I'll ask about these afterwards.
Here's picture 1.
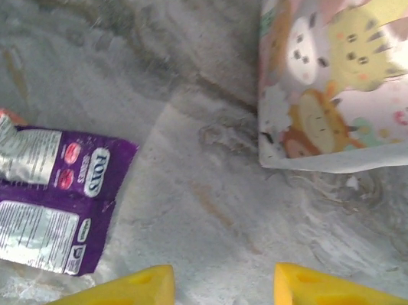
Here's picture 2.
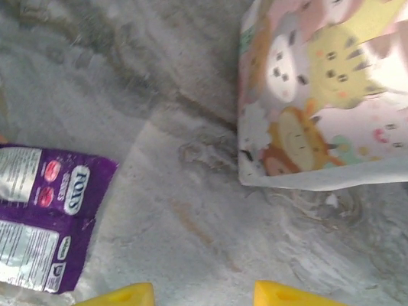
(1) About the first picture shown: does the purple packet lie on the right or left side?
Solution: Left
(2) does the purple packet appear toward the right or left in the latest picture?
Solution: Left
